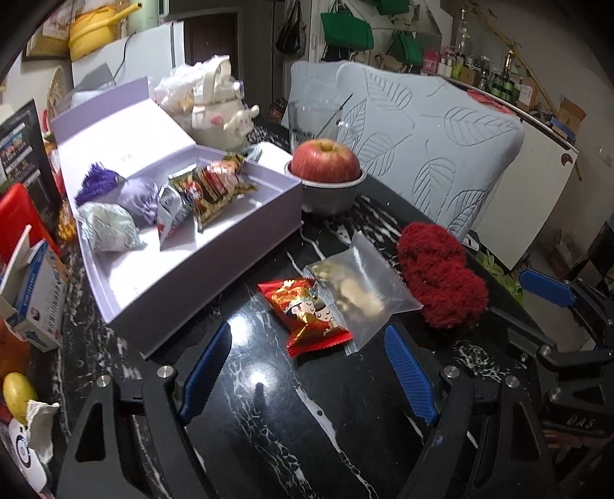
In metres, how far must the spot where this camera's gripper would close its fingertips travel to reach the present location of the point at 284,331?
0.063

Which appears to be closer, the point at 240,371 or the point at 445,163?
the point at 240,371

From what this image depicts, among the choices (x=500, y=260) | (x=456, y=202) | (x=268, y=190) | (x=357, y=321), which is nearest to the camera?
(x=357, y=321)

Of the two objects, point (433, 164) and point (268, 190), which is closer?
point (268, 190)

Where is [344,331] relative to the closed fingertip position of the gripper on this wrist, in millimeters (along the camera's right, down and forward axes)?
(30, 20, 44)

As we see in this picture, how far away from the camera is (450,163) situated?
0.343 m

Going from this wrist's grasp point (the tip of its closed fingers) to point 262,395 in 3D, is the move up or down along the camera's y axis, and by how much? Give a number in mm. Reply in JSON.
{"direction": "down", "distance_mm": 64}

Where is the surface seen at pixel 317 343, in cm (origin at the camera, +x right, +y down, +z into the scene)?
(0.9, 6.1, 16.5)

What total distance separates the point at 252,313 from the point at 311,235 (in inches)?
4.39

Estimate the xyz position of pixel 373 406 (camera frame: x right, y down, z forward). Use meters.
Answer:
(0.050, 0.108, 0.144)

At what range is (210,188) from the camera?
0.812ft

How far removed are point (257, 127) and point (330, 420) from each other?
642 millimetres

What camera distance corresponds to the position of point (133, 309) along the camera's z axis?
131 mm

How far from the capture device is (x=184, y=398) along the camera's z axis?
0.201 feet

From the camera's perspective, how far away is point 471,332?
0.600ft

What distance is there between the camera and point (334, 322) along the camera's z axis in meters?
0.172

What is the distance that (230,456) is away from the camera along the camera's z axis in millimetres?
114

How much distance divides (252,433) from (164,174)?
350 mm

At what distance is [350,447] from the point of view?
4.85 inches

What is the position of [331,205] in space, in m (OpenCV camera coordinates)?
(0.029, -0.062, 0.261)

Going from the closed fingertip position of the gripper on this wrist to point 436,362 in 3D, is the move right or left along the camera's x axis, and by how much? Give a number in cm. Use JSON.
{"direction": "right", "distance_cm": 5.2}

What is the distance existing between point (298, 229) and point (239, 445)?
0.735 ft

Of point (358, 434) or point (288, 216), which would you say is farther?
point (288, 216)

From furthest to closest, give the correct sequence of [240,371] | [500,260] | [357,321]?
[500,260] > [357,321] > [240,371]

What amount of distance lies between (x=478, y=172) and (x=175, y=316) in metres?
0.469

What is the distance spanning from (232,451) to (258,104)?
3670mm

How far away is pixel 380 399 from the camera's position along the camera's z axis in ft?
0.484
